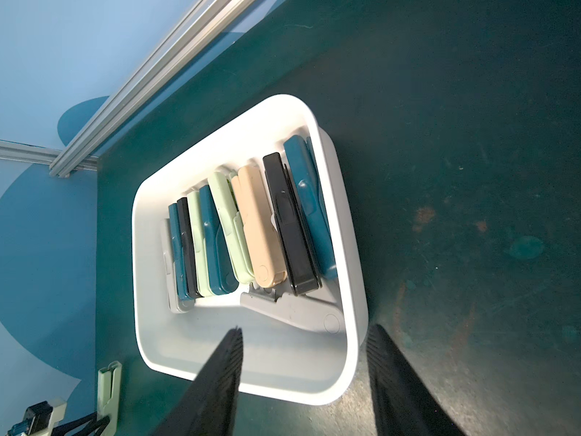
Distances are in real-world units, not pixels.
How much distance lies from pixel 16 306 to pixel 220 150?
682mm

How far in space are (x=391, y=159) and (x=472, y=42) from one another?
0.344 feet

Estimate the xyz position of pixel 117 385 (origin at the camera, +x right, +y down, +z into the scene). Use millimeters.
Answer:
(-373, 337, 540)

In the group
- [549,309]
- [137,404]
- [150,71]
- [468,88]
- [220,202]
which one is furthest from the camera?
[137,404]

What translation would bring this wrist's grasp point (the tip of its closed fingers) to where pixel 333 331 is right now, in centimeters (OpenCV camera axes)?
(3.5, 5.0, 13.5)

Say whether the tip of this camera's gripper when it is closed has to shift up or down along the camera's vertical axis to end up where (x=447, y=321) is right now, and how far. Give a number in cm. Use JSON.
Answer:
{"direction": "down", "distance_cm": 3.1}

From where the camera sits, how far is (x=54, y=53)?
365 millimetres

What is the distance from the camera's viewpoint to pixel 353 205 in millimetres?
252

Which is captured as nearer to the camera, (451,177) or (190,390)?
(190,390)

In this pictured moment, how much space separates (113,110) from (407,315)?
0.551 metres

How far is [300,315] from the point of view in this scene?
0.824ft

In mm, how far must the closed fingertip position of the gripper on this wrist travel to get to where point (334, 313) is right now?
144

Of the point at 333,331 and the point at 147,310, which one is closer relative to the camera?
the point at 333,331

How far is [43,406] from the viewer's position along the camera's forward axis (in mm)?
453

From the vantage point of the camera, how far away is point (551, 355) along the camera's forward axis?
0.167 m

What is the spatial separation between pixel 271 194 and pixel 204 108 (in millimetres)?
248

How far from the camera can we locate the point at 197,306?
38.9cm

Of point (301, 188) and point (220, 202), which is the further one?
point (220, 202)

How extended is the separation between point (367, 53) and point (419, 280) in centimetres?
21.5

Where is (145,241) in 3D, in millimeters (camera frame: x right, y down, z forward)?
(-229, 34, 388)

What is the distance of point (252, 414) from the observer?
32.4 cm

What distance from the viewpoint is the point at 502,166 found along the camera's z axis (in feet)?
0.604

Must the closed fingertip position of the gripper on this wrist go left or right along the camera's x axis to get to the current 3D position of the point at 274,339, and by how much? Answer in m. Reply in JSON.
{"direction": "left", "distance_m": 0.025}

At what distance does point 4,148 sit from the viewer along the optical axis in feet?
1.904

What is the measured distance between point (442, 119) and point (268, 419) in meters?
0.364

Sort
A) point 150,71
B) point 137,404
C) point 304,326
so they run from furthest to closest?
point 137,404
point 150,71
point 304,326

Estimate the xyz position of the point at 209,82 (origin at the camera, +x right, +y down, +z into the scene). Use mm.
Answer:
(-135, -211, 403)
